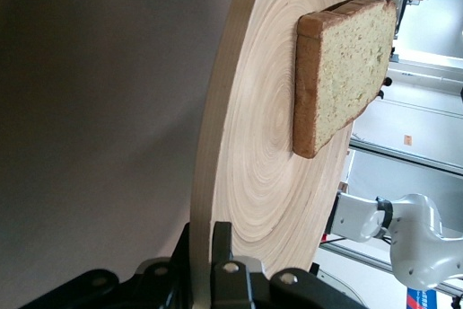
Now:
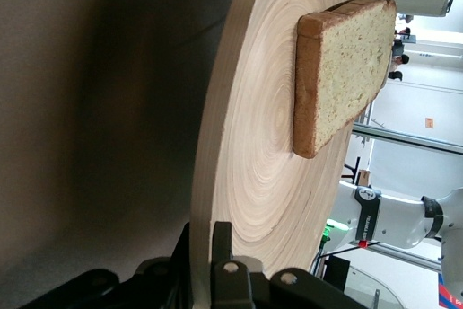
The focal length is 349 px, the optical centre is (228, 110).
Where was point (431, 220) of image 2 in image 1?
[382, 213]
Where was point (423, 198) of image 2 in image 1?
[378, 198]
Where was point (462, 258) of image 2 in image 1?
[405, 247]
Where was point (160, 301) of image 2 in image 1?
on the gripper
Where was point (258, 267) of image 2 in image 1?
moved
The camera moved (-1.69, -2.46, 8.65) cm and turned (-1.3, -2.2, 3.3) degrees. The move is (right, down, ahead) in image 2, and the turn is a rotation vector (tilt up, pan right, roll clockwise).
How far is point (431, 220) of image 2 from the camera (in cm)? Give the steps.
Same point in image 1: (382, 213)
Lens distortion: small
Corrected for the turn = (382, 213) rotated by (1.3, 2.2, -3.3) degrees = (403, 197)
Disparity in x = 403 − 431 = -28 px
Pixels from centre = 403 − 228 = 175 px
Depth = (focal length × move right − pixels from centre × move ahead) ÷ disparity = (349 × (-1.69) − 175 × 8.65) ÷ (-28) = (-589.81 − 1513.75) ÷ (-28) = -2103.56 ÷ (-28) = 75.1 cm
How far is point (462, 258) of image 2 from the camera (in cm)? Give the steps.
Same point in image 1: (405, 247)
Lens distortion: small
Corrected for the turn = (405, 247) rotated by (1.3, 2.2, -3.3) degrees = (428, 230)
Disparity in x = 428 − 462 = -34 px
Pixels from centre = 428 − 228 = 200 px
Depth = (focal length × move right − pixels from centre × move ahead) ÷ disparity = (349 × (-1.69) − 200 × 8.65) ÷ (-34) = (-589.81 − 1730) ÷ (-34) = -2319.81 ÷ (-34) = 68.2 cm
